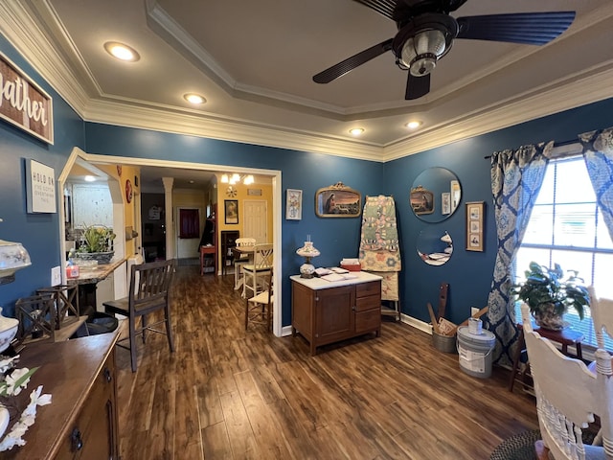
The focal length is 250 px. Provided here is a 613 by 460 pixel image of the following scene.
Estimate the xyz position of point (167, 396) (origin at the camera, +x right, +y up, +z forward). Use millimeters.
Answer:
(-1143, -1363, 2084)

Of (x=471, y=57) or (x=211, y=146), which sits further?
(x=211, y=146)

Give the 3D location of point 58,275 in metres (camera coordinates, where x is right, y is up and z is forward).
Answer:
(-1.71, -0.31, 1.76)

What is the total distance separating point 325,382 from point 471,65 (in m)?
2.85

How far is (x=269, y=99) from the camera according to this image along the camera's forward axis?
2.36m

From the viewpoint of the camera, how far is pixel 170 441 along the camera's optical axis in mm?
1665

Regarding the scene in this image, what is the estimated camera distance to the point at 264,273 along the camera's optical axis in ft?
13.9

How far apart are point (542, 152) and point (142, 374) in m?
4.06

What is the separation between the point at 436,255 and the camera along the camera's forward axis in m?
3.14

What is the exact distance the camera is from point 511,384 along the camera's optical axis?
215 centimetres

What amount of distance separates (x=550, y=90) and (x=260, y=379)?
3498 mm

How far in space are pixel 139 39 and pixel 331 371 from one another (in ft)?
9.63

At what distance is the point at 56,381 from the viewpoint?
0.91 metres

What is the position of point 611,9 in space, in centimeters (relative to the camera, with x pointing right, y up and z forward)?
(165, 119, 138)

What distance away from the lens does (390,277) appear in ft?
11.6

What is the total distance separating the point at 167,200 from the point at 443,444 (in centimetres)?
757

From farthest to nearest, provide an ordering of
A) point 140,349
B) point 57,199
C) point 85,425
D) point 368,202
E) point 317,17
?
point 368,202 → point 140,349 → point 57,199 → point 317,17 → point 85,425

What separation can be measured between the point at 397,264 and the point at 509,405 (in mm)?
1787

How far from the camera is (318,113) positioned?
2627mm

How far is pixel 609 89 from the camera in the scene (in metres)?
1.83

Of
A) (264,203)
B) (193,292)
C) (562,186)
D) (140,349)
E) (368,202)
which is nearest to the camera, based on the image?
(562,186)

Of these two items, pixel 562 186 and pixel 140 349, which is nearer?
pixel 562 186
